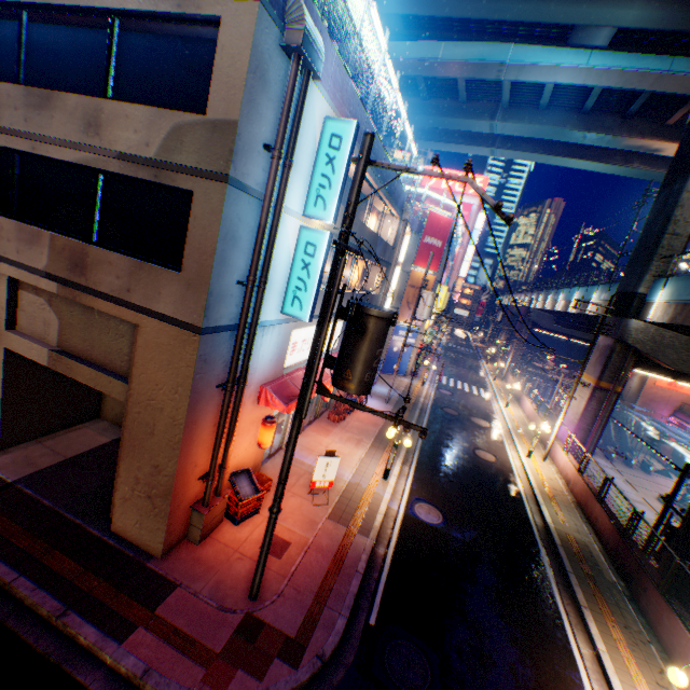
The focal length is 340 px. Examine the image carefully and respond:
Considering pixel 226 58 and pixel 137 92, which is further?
pixel 137 92

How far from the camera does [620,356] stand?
70.7 ft

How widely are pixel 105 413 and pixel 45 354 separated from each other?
476 cm

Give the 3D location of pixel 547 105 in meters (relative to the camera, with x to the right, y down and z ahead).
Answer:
(16.53, -19.62, 28.22)

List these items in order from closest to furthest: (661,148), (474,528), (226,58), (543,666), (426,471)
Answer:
(226,58), (543,666), (474,528), (426,471), (661,148)

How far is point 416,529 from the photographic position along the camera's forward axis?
1198cm

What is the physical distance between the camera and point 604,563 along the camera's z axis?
12.5m

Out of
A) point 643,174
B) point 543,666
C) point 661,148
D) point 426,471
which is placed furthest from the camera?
point 643,174

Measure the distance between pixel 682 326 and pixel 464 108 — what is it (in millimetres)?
24910

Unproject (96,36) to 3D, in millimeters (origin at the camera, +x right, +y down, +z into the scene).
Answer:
(-5616, -6981, 7797)

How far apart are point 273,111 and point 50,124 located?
5130 millimetres

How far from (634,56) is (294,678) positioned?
1479 inches

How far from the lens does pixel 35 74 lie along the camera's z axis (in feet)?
27.9

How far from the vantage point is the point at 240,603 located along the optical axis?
7.77 meters

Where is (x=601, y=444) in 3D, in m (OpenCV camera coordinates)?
(34.74, 13.53, 46.81)

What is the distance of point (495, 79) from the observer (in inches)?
1054

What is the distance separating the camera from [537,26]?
22781 mm

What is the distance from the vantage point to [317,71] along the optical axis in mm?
7309

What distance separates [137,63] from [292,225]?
4.65m

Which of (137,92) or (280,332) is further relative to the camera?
(280,332)

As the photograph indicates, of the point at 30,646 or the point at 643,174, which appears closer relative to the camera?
the point at 30,646

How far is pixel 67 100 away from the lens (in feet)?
24.4

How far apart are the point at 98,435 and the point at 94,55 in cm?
1104
